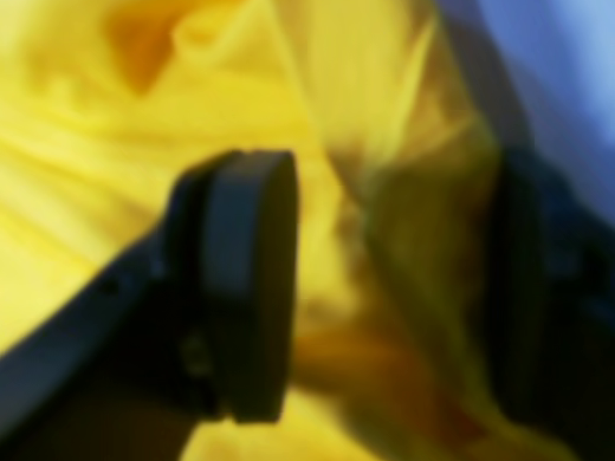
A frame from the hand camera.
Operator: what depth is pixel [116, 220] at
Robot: approximately 13.9 cm
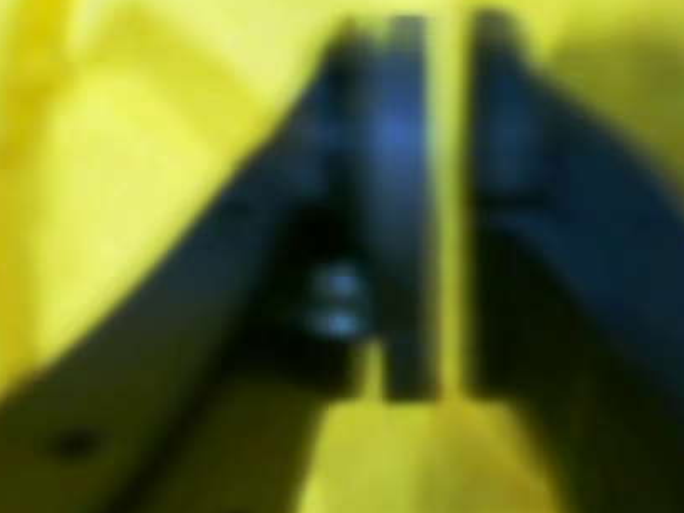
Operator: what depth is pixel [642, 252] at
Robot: approximately 7.6 cm
